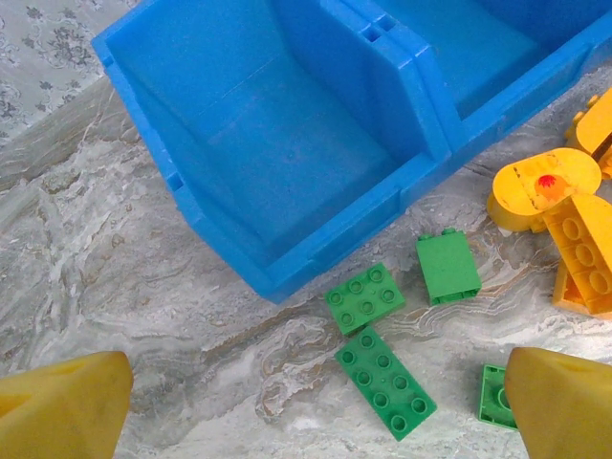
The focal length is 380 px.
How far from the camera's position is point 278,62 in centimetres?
37.4

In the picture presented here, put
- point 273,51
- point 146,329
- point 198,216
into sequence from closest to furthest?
point 198,216 < point 146,329 < point 273,51

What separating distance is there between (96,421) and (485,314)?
0.235 metres

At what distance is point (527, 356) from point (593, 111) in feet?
0.780

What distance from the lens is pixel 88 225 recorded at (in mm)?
377

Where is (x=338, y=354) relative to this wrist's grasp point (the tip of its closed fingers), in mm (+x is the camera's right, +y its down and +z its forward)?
(17, 47, 155)

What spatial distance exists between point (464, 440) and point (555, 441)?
182 millimetres

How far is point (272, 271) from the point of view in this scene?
23.9cm

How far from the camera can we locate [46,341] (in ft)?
1.119

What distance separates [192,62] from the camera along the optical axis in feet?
1.098

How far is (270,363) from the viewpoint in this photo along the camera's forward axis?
10.93 inches

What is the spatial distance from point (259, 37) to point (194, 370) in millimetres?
300

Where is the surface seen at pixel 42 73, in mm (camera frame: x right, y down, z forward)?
(-324, -190, 448)

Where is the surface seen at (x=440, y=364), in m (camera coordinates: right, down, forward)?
(0.086, 0.089, 0.246)

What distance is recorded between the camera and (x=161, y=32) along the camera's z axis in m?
0.302

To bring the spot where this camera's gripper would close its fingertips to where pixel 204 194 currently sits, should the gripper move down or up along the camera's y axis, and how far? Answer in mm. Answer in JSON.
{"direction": "up", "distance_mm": 58}

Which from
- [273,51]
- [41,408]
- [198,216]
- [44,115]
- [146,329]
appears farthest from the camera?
[44,115]

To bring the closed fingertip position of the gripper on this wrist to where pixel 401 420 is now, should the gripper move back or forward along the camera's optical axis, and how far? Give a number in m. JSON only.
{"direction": "forward", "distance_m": 0.132}

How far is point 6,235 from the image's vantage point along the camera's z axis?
405mm

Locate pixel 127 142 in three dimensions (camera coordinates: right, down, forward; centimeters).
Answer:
(-19.9, -9.6, 40.5)

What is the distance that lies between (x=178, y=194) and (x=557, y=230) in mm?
226

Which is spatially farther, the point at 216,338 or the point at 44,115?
the point at 44,115

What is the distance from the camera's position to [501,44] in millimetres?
313

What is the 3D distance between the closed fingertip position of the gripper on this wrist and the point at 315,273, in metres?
0.166

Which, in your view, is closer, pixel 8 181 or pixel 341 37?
pixel 341 37

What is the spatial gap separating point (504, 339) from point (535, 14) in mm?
249

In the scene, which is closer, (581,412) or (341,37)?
(581,412)
